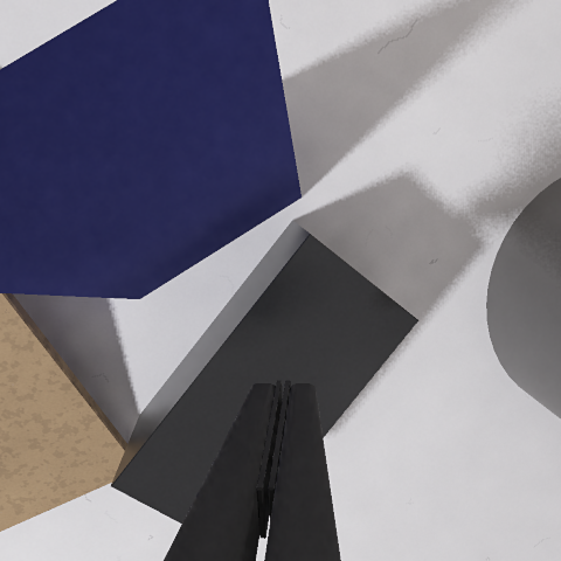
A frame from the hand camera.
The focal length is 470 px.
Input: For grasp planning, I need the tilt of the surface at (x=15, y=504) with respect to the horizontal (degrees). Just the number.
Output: 14
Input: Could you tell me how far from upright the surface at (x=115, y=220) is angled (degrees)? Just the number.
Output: 18
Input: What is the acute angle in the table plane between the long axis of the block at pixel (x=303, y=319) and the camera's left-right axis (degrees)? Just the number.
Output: 52
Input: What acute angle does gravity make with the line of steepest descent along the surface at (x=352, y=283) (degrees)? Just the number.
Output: 90
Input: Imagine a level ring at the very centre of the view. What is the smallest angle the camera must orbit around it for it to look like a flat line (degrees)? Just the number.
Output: 77
